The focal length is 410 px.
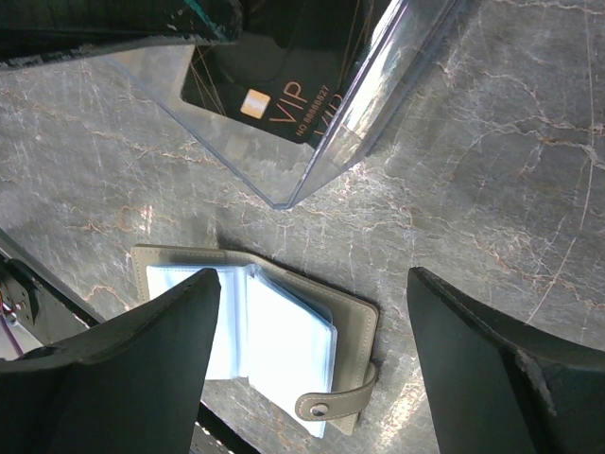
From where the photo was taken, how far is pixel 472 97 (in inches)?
6.02

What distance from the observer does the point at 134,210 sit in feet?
1.006

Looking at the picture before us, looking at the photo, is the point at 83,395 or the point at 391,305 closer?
the point at 83,395

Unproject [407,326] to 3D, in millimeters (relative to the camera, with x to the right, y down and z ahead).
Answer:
(55, 52, 210)

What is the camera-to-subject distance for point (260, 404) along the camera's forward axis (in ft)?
1.035

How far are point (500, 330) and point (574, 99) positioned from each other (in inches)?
3.82

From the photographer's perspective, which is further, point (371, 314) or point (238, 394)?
point (238, 394)

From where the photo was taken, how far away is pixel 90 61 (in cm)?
26.7

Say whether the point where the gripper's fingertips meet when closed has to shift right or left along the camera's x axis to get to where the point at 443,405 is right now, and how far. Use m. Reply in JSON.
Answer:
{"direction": "right", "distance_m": 0.034}

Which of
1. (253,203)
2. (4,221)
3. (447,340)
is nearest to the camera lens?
(447,340)

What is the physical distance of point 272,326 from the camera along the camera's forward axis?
0.789ft

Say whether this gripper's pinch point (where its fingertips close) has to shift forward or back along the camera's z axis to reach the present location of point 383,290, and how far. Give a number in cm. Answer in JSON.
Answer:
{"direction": "forward", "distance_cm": 6.1}

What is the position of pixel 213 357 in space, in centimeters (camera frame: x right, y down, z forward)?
(-5.6, 8.3, 26.1)

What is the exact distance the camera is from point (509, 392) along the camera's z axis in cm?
7.0

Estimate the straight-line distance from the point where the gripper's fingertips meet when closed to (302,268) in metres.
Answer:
0.087

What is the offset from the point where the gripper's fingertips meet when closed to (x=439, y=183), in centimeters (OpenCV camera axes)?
(5.4, -3.6, 2.3)

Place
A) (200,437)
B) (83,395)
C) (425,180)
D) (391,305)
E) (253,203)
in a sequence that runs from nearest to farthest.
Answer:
(83,395) → (425,180) → (391,305) → (253,203) → (200,437)

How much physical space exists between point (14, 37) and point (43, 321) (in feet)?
1.557

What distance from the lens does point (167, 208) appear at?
283 mm

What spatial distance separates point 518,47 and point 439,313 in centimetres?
9.8

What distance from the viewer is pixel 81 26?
11.8 centimetres

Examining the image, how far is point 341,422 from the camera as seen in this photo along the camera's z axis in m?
0.268

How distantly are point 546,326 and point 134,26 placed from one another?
0.191m

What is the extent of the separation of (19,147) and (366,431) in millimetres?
371

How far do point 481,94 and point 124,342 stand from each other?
14.3 cm

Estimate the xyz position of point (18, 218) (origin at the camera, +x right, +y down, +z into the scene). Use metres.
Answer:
(-0.293, -0.008, 0.429)

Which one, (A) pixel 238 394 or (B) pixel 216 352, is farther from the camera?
(A) pixel 238 394
